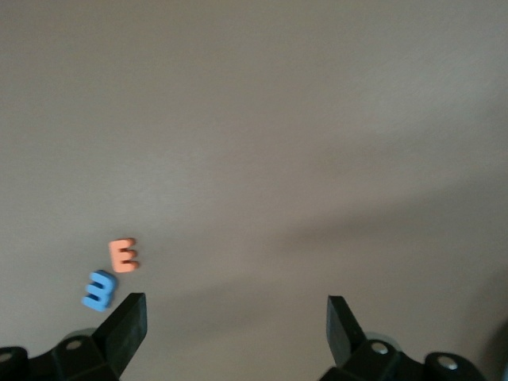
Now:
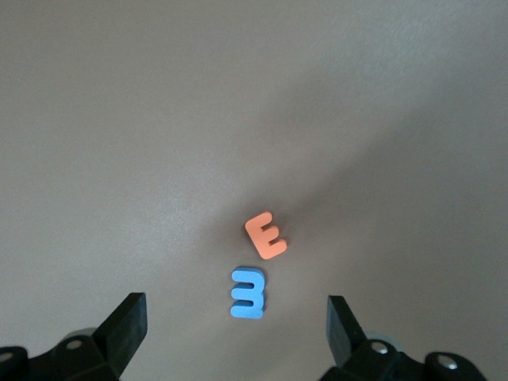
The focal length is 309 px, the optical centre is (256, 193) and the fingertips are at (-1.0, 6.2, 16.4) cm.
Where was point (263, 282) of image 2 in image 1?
[113, 287]
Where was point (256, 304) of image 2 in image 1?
[102, 301]
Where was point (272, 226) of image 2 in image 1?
[128, 251]
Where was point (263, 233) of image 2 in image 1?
[119, 254]
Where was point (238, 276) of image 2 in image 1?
[93, 277]
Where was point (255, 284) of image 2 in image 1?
[105, 287]
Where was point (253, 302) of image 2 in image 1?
[100, 299]
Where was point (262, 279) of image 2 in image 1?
[111, 285]
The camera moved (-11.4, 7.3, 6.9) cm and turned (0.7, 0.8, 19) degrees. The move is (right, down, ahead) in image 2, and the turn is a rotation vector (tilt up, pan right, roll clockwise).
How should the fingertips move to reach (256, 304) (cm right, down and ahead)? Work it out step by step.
In image 1: (102, 301)
Lens distortion: small
Corrected for the turn = (102, 301) rotated by (-0.7, -0.8, -19) degrees = (141, 351)
Disparity in x = 141 - 256 = -115 px
Pixels from centre = 141 - 256 = -115 px
Depth = (focal length × move right - pixels from centre × move ahead) / disparity = (309 × (-11.4) - (-115) × 6.9) / (-115) = (-3522.6 - (-793.5)) / (-115) = -2729.1 / (-115) = 23.7 cm
Right of the camera = (x - centre x) × depth / focal length = (256 - 256) × 23.7 / 309 = 0.0 cm
Down from the camera = (y - centre y) × depth / focal length = (304 - 193) × 23.7 / 309 = 8.5 cm
Offset = (right, down, depth) - fingertips = (0.0, 8.5, 23.7) - (-1.0, 6.2, 16.4) = (1.0, 2.3, 7.3) cm
Would closing now pinch that exact spot? no
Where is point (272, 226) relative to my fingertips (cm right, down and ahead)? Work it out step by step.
In image 1: (128, 251)
Lens distortion: small
Corrected for the turn = (128, 251) rotated by (-0.7, -0.8, -19) degrees = (149, 295)
Disparity in x = 149 - 272 = -123 px
Pixels from centre = 149 - 256 = -107 px
Depth = (focal length × move right - pixels from centre × move ahead) / disparity = (309 × (-11.4) - (-107) × 6.9) / (-123) = (-3522.6 - (-738.3)) / (-123) = -2784.3 / (-123) = 22.6 cm
Right of the camera = (x - centre x) × depth / focal length = (272 - 256) × 22.6 / 309 = 1.2 cm
Down from the camera = (y - centre y) × depth / focal length = (226 - 193) × 22.6 / 309 = 2.4 cm
Offset = (right, down, depth) - fingertips = (1.2, 2.4, 22.6) - (-1.0, 6.2, 16.4) = (2.2, -3.8, 6.2) cm
Would closing now pinch that exact spot? no
